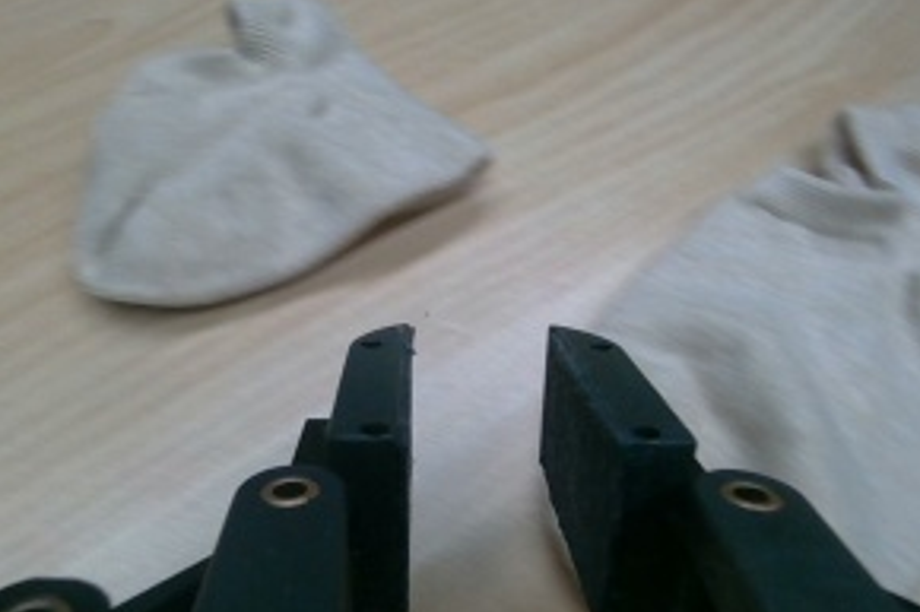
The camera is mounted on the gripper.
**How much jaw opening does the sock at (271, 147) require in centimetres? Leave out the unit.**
8.9

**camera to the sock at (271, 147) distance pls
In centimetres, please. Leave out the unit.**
16.6

